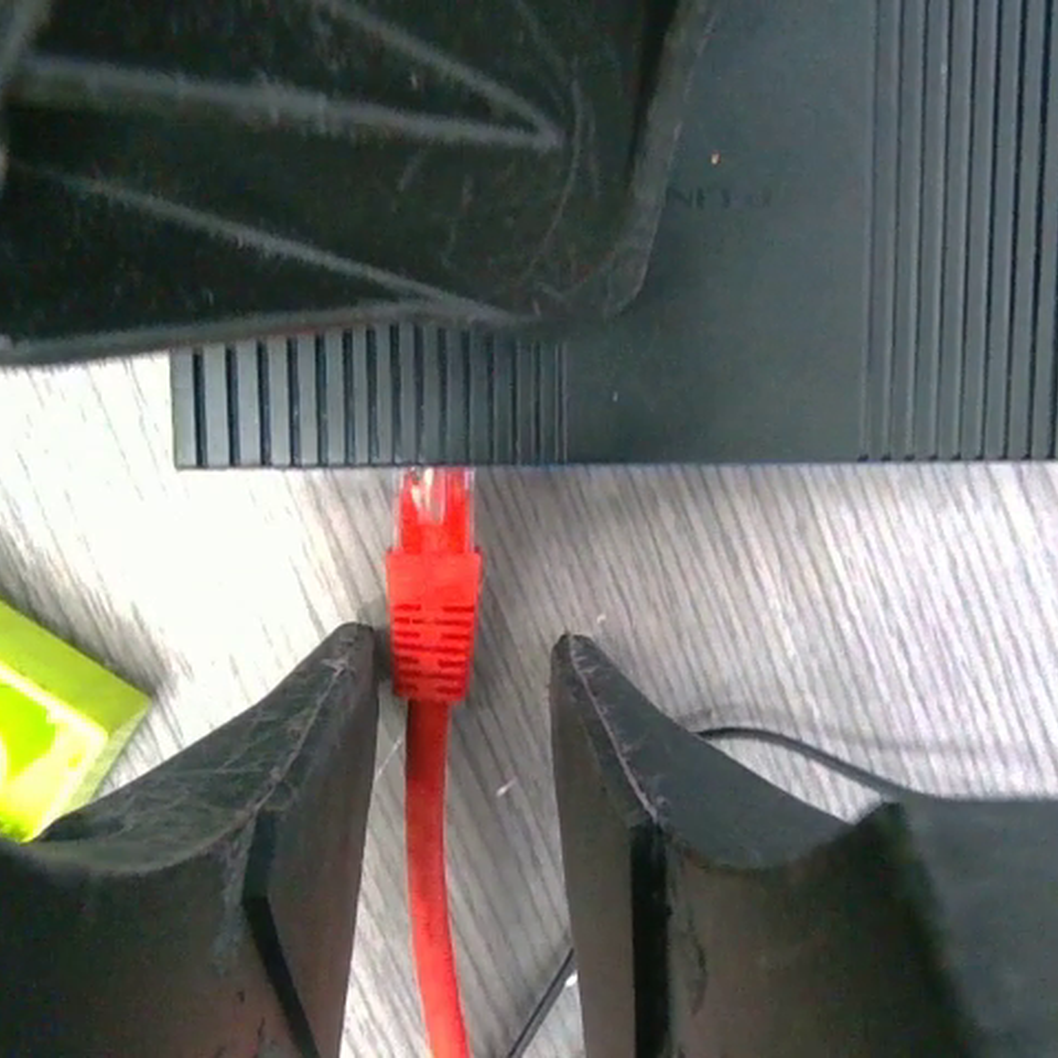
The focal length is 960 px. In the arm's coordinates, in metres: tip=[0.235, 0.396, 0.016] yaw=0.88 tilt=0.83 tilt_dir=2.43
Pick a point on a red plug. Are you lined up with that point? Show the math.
Red plug: pixel (435, 556)
Where the gripper would land if lowered vertically: (460, 656)
Offset right in the picture ~ -0.003 m
Offset up in the picture ~ 0.017 m
Picture right, in the arm's axes = (cos(yaw), sin(yaw)) = (cos(0.88), sin(0.88)) = (0.637, 0.771)
Picture up, in the arm's axes = (-sin(yaw), cos(yaw)) = (-0.771, 0.637)
Move = offset right * picture right + offset up * picture up = -0.003 * (0.637, 0.771) + 0.017 * (-0.771, 0.637) = (-0.015, 0.009) m
Target = tip + move = (0.235, 0.396) + (-0.015, 0.009) = (0.220, 0.405) m
Distance to move = sqrt((-0.015)**2 + 0.009**2) = 0.017 m
Lined up (within 0.02 m)? 0.017 < 0.02, so yes
